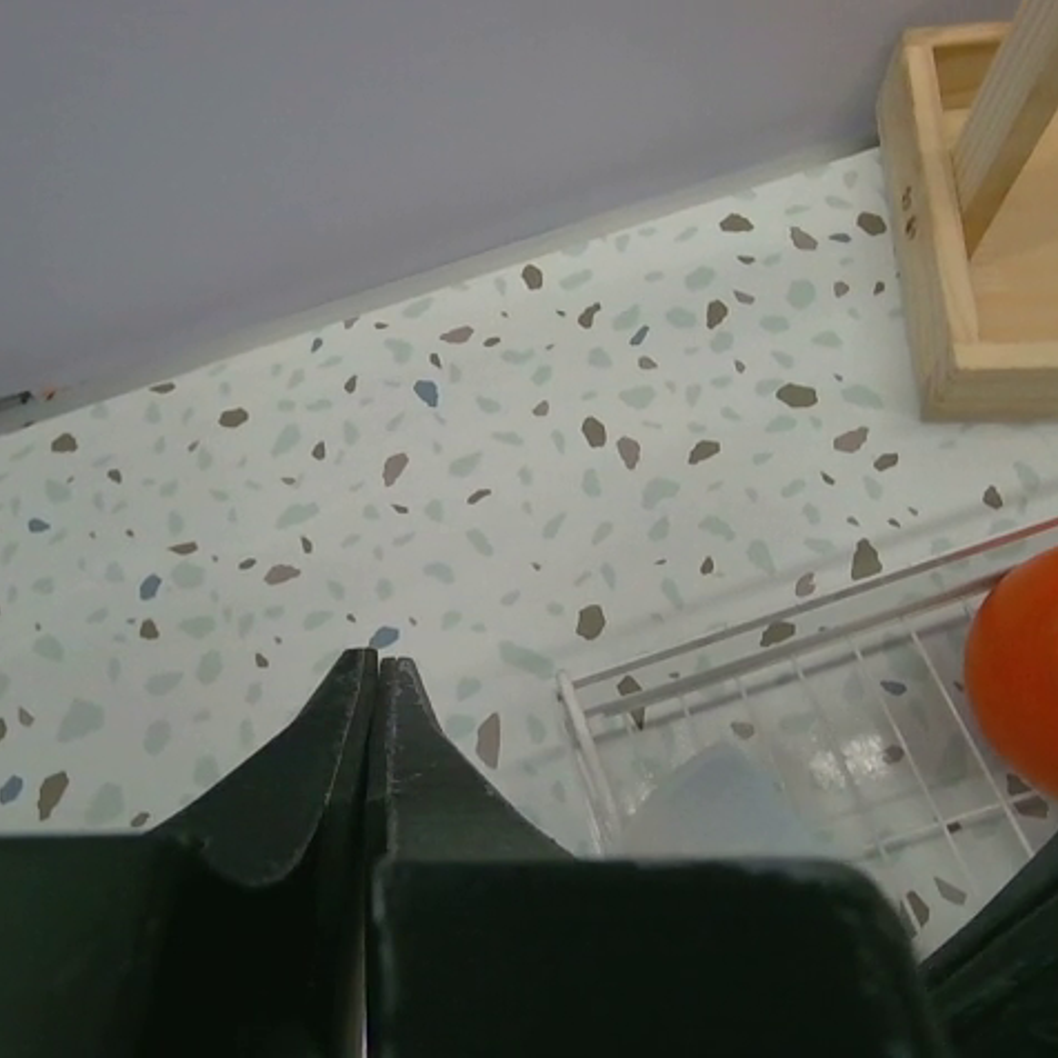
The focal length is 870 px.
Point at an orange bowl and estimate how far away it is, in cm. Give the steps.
Pixel: (1047, 630)
Edge pixels: (1044, 554), (1044, 792)
Span in the image = 792 − 554 = 238 px
Actual span ≈ 9.1 cm
Distance = focal length × actual span ÷ span in the image = 870 × 9.1 ÷ 238 = 33.3 cm
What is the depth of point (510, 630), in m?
0.454
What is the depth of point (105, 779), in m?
0.462
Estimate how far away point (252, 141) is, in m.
0.470
